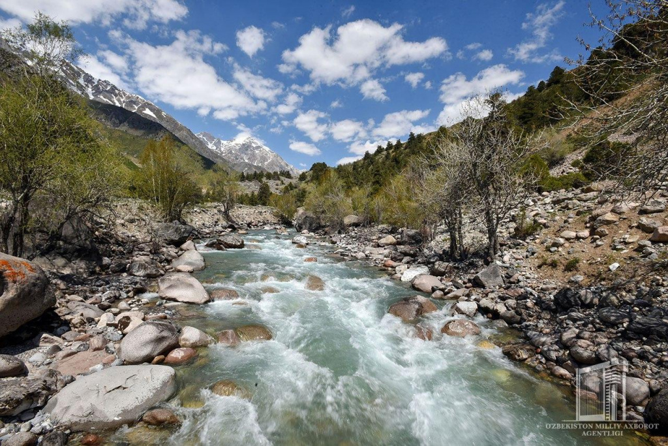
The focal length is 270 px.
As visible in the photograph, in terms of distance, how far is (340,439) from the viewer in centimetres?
517

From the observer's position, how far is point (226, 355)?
741 cm

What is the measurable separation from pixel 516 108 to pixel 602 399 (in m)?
53.3

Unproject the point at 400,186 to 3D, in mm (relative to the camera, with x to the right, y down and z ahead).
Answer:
(7153, -3908, 28500)

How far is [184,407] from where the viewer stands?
215 inches

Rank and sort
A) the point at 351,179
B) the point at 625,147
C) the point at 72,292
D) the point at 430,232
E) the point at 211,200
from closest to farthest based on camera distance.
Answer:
the point at 625,147 < the point at 72,292 < the point at 430,232 < the point at 211,200 < the point at 351,179

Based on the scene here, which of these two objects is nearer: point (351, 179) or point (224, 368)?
point (224, 368)

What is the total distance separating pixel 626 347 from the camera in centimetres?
646

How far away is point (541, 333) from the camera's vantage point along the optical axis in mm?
8141

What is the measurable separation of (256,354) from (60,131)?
10763 millimetres

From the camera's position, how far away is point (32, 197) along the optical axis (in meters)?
10.3

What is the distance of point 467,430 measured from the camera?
5566 mm

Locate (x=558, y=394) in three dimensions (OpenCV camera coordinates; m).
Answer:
(5.24, 4.01, 6.23)

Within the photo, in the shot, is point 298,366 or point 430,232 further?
point 430,232

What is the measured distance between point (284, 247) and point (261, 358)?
57.8 feet

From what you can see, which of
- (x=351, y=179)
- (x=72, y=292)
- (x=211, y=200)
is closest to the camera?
(x=72, y=292)

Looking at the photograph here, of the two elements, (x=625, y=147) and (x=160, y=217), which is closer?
(x=625, y=147)

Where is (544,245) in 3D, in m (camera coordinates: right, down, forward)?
(10.18, 1.07, 12.90)

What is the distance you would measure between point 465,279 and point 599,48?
9.90m

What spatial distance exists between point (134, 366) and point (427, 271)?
13.9m

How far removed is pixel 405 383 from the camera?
6918 mm

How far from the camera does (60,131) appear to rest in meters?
9.75

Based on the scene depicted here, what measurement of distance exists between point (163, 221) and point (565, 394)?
93.0ft
